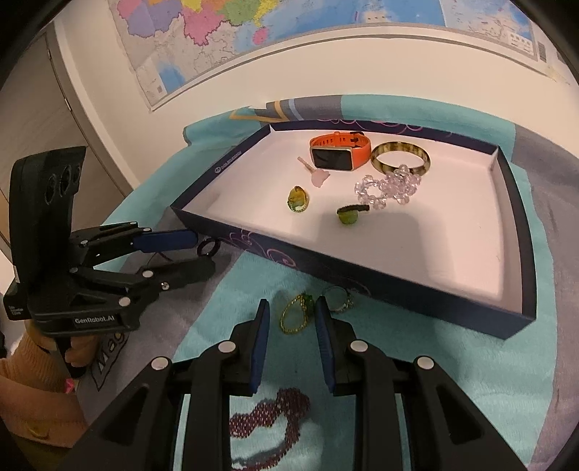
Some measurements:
Input: For this image, determine the depth of the orange watch at x=339, y=150. Tell me briefly.
Output: Measured from the camera, the orange watch at x=339, y=150 is 19.0 centimeters away.
Input: Relative to the camera, is the point at x=462, y=270 farther off than the dark blue tray at x=416, y=286? Yes or no?
Output: Yes
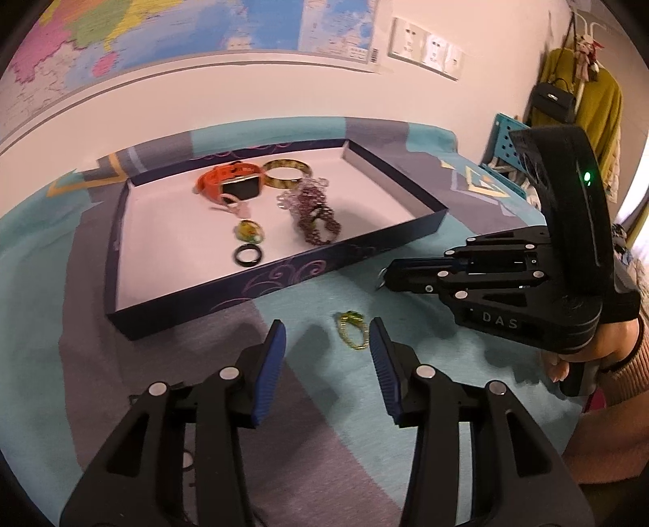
Input: For this image, determine the depth of the orange watch at x=230, y=183. Tell me briefly.
Output: Measured from the camera, the orange watch at x=230, y=183 is 21.6 centimeters away.
Input: Relative to the camera, is the point at x=170, y=93 farther off than the blue crate at x=503, y=138? Yes or no?
Output: No
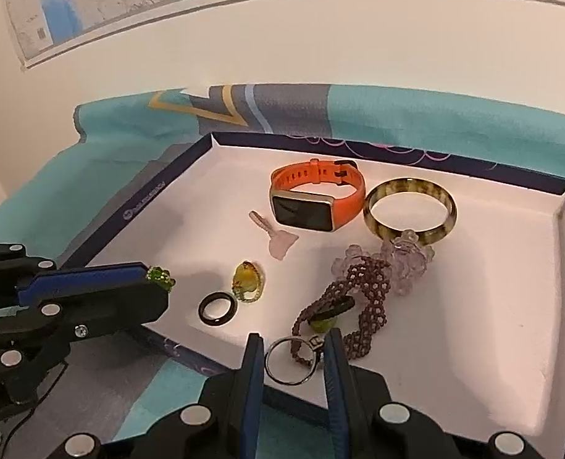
Input: For this image, determine the depth of the point at x=102, y=189. Tell me briefly.
Output: Measured from the camera, the point at x=102, y=189 is 36.7 centimeters away.
Input: Relative to the camera, is the point at x=89, y=395 farther off than the point at x=327, y=358? Yes or no?
Output: Yes
